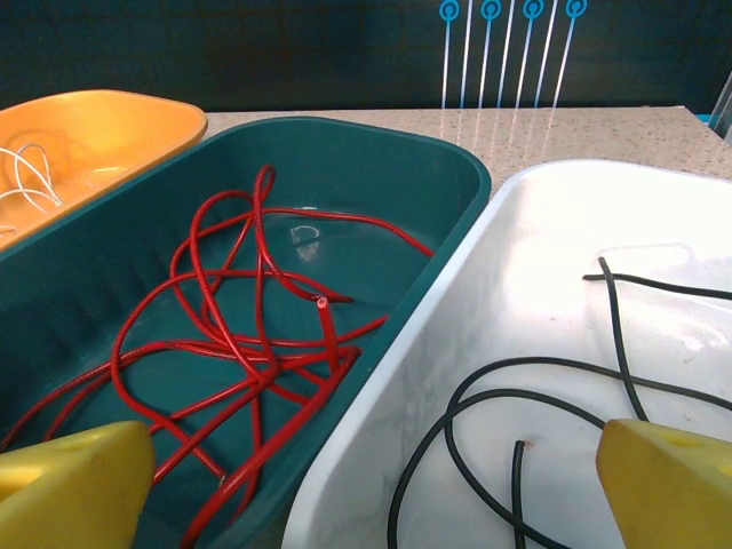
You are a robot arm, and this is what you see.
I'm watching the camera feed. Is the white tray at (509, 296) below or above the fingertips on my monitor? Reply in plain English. In the 2D image, the white tray at (509, 296) is above the fingertips.
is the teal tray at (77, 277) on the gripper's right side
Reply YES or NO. NO.
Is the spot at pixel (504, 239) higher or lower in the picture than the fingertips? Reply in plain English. The spot at pixel (504, 239) is higher in the picture.
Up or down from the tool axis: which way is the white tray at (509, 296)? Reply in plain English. It's down.
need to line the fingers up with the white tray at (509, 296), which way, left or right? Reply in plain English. I'd say right.
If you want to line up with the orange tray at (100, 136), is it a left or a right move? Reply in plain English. Left, I think.
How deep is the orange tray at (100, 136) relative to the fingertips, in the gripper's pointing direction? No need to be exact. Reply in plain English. 292 mm along the approach axis.
